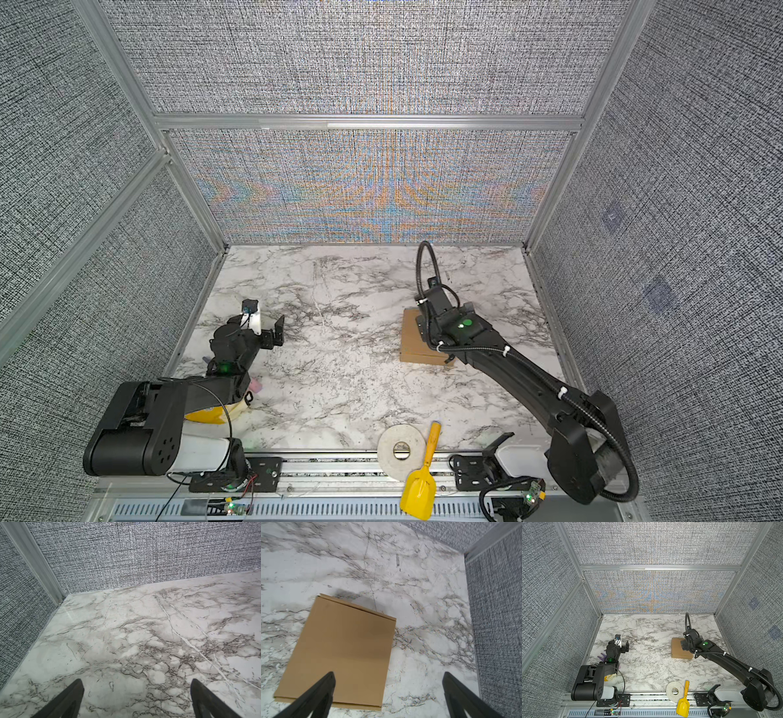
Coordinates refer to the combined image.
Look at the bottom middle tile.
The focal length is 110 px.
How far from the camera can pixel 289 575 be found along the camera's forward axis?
225 millimetres

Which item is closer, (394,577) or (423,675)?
(423,675)

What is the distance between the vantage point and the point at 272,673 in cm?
18.8

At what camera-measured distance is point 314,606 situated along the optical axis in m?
0.19

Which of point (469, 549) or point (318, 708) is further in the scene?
point (469, 549)

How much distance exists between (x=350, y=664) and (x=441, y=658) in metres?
0.24

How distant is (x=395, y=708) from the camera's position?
9.66 inches

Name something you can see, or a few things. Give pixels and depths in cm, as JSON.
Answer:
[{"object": "paper box", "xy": [343, 647], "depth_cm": 19.1}]

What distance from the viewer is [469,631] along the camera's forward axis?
37.0 centimetres

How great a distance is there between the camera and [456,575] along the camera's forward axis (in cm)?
41.0

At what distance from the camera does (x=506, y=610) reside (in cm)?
35.6

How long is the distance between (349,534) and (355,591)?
15.9cm

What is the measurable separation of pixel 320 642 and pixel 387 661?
0.396 ft

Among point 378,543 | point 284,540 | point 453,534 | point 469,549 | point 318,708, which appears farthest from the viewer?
point 469,549

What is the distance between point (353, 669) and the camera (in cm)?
18.9

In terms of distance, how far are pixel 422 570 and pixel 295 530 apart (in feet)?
1.14

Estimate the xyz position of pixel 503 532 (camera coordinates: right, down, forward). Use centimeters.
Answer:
(39.7, -29.1, 38.3)

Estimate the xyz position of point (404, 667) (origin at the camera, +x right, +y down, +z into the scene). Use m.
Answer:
(0.031, 0.107, 0.270)
